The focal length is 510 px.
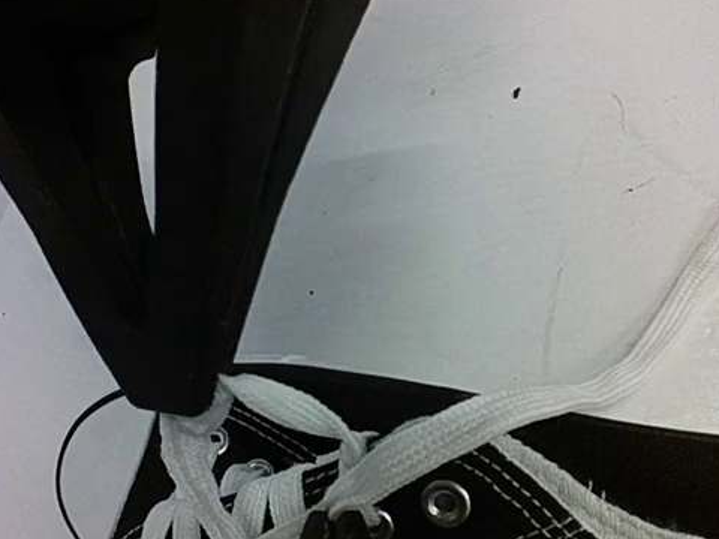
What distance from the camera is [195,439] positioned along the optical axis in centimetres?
12.5

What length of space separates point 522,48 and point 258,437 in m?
0.168

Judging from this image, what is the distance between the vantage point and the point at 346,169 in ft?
0.657

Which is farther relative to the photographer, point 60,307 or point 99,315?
point 60,307

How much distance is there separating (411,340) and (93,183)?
0.347 feet

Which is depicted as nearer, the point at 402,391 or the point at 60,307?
the point at 402,391

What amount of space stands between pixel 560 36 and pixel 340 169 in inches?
4.09

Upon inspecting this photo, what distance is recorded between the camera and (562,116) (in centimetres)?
15.9

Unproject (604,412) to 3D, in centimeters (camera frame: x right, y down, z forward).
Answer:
(6.1, 3.5, 11.3)

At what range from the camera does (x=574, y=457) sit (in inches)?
3.25

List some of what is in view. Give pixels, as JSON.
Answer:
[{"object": "lace", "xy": [534, 413]}]

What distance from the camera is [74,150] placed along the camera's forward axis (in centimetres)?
6.6

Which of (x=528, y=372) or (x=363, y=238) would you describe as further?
(x=363, y=238)

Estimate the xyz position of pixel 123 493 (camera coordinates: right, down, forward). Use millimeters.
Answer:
(-98, 94, 184)

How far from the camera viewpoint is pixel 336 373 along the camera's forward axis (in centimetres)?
13.1

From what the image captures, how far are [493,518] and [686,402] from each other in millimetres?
62

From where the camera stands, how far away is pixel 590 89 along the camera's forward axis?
157mm

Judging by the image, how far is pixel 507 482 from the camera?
0.265ft
